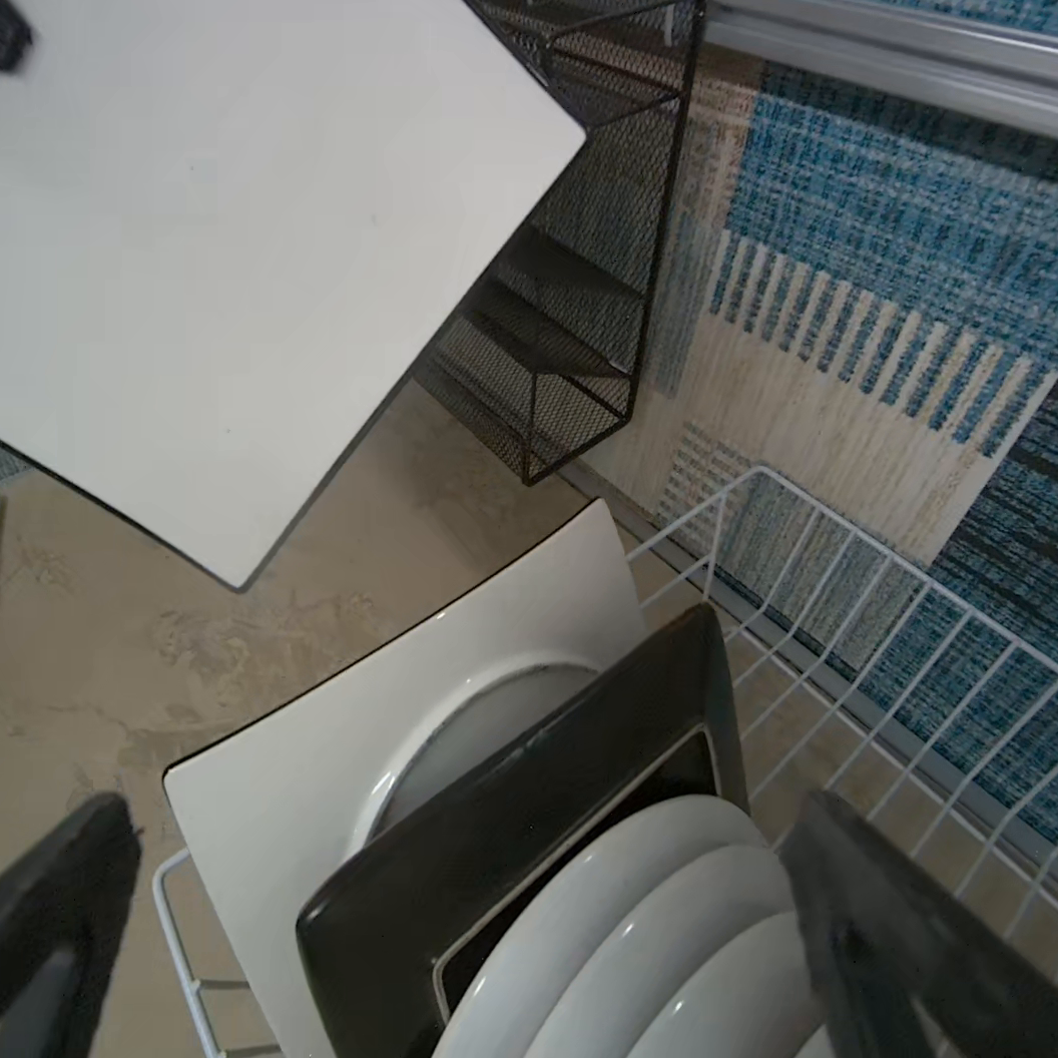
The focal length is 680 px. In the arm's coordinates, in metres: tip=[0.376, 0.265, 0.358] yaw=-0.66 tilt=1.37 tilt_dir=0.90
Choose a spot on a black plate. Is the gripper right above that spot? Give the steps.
Black plate: pixel (404, 924)
Where the gripper would land: below the image
Gap right in the image: about -0.009 m
Gap up in the image: about 0.040 m
Image right, in the arm's axes = (cos(yaw), sin(yaw)) = (cos(-0.66), sin(-0.66)) = (0.790, -0.613)
Image up, in the arm's axes = (-sin(yaw), cos(yaw)) = (0.613, 0.790)
Move = gap right * image right + gap up * image up = -0.009 * (0.790, -0.613) + 0.040 * (0.613, 0.790) = (0.017, 0.037) m
Goal = tip + move = (0.376, 0.265) + (0.017, 0.037) = (0.393, 0.302) m
Distance to move = sqrt(0.017^2 + 0.037^2) = 0.041 m
Lined up (within 0.02 m)? 0.041 >= 0.02, so no
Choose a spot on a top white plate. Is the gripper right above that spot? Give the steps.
Top white plate: pixel (149, 247)
Where the gripper would land: below the image
Gap right in the image: about -0.109 m
Gap up in the image: about 0.190 m
Image right, in the arm's axes = (cos(yaw), sin(yaw)) = (cos(-0.66), sin(-0.66)) = (0.790, -0.613)
Image up, in the arm's axes = (-sin(yaw), cos(yaw)) = (0.613, 0.790)
Move = gap right * image right + gap up * image up = -0.109 * (0.790, -0.613) + 0.190 * (0.613, 0.790) = (0.030, 0.217) m
Goal = tip + move = (0.376, 0.265) + (0.030, 0.217) = (0.406, 0.482) m
Distance to move = sqrt(0.030^2 + 0.217^2) = 0.219 m
Lined up (within 0.02 m)? 0.219 >= 0.02, so no
